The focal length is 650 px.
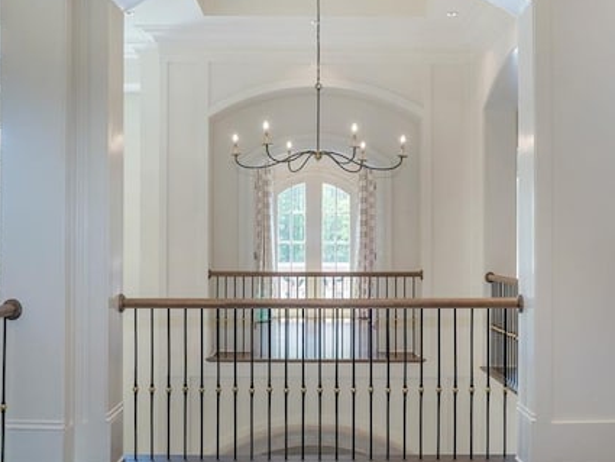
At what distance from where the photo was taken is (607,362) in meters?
3.77

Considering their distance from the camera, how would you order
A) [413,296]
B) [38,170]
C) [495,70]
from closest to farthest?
[38,170] → [495,70] → [413,296]

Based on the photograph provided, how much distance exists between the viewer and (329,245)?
10024 millimetres

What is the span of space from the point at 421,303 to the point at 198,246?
3779 millimetres

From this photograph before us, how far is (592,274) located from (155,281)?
4.80m

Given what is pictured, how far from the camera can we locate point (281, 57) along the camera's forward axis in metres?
7.40

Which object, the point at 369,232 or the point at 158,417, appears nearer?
the point at 158,417

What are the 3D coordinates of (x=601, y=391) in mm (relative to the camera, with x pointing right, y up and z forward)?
(1733, -947, 3760)

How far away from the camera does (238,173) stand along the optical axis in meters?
8.04

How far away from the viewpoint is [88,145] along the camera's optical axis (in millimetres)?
3808

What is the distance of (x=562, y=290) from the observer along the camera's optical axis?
12.4ft

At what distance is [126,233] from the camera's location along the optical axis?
27.1 feet

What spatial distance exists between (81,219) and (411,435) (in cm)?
498

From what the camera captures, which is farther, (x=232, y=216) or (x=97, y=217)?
(x=232, y=216)

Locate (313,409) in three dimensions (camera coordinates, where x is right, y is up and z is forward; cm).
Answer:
(7, -204, 738)

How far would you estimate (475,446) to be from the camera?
680 centimetres

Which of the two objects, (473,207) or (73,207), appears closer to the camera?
(73,207)

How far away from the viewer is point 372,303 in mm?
4069

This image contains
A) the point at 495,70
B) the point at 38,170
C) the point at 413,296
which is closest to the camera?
the point at 38,170

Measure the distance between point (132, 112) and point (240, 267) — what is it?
2.49 m

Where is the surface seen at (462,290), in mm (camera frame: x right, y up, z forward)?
(1776, -680, 7363)

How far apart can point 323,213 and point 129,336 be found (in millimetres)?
3485

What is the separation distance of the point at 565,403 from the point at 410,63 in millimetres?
4712
